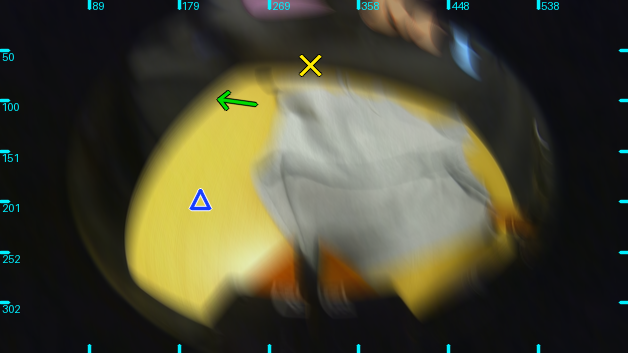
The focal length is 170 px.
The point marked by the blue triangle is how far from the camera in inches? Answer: 6.9 in
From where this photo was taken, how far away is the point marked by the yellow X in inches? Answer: 16.9 in
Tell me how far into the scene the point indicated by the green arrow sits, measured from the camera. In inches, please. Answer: 13.0 in
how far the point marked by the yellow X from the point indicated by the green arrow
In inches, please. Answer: 12.7 in
